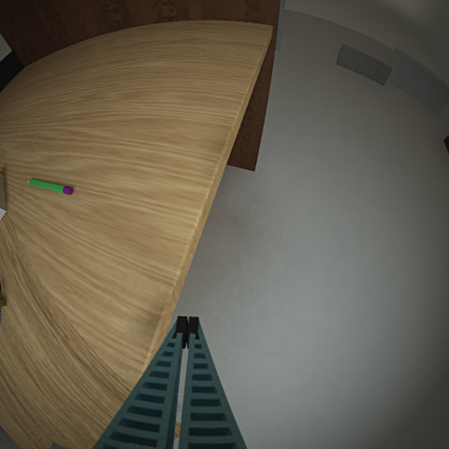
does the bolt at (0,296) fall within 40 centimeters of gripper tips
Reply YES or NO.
YES
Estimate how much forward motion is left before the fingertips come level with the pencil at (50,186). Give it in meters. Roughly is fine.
0.08 meters
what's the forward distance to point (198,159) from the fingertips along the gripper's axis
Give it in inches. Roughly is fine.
3 inches
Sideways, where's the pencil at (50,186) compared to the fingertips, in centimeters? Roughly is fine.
15 centimeters left
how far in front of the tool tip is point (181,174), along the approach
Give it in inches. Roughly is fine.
3 inches
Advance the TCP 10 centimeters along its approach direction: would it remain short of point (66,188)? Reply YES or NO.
NO
